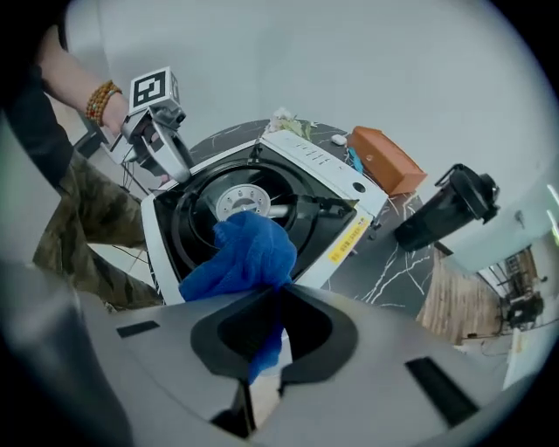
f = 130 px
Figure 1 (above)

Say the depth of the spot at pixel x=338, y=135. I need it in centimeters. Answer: The image puts the spot at pixel x=338, y=135 at a depth of 41.0 cm.
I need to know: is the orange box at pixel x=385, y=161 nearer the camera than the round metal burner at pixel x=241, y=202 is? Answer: no
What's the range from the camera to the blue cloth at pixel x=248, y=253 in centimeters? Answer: The depth of the blue cloth at pixel x=248, y=253 is 10.1 cm.
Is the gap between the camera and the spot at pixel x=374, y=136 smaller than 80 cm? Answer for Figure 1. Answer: yes
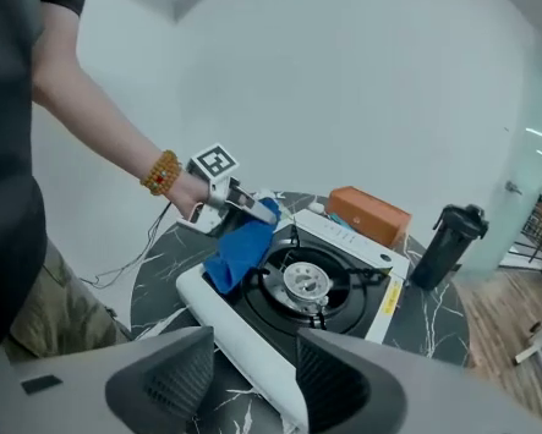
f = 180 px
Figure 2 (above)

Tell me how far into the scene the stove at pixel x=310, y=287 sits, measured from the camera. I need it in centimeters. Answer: The scene depth at the stove at pixel x=310, y=287 is 24.5 cm.
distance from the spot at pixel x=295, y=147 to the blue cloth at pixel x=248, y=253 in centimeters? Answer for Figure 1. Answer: The direct distance between the spot at pixel x=295, y=147 and the blue cloth at pixel x=248, y=253 works out to 21.5 cm.
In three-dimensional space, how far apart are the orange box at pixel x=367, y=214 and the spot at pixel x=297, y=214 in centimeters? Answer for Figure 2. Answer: The direct distance between the orange box at pixel x=367, y=214 and the spot at pixel x=297, y=214 works out to 24.2 cm.
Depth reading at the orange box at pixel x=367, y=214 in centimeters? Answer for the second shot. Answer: The orange box at pixel x=367, y=214 appears at a camera distance of 51.7 cm.
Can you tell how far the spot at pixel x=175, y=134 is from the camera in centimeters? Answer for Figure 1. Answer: The spot at pixel x=175, y=134 sits 17.3 cm from the camera.
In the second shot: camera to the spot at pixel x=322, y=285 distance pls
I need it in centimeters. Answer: The scene depth at the spot at pixel x=322, y=285 is 24.8 cm.
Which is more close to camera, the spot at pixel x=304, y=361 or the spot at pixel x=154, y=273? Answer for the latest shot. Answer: In the depth comparison of the spot at pixel x=304, y=361 and the spot at pixel x=154, y=273, the closer one is the spot at pixel x=304, y=361.
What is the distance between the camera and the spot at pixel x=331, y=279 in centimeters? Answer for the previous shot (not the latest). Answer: Along the camera's viewing axis, the spot at pixel x=331, y=279 is 19.2 cm out.
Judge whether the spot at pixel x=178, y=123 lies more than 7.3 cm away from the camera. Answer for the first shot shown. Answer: yes
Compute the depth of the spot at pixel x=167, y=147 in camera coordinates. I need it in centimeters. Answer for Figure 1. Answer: The camera's distance to the spot at pixel x=167, y=147 comes out to 13.8 cm.
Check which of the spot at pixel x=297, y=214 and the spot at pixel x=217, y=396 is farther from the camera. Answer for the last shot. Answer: Of the spot at pixel x=297, y=214 and the spot at pixel x=217, y=396, the camera is farther from the spot at pixel x=297, y=214.
